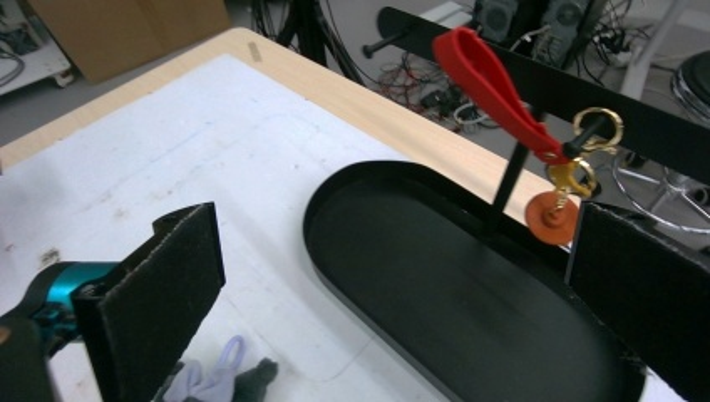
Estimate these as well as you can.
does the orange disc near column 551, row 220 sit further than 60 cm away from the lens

no

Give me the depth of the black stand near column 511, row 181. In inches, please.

approximately 10.8 in

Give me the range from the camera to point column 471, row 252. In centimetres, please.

approximately 34.1 cm

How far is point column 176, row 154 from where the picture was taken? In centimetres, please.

approximately 44.2 cm

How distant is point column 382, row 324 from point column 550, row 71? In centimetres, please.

approximately 20.5 cm

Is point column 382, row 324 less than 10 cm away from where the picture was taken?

no

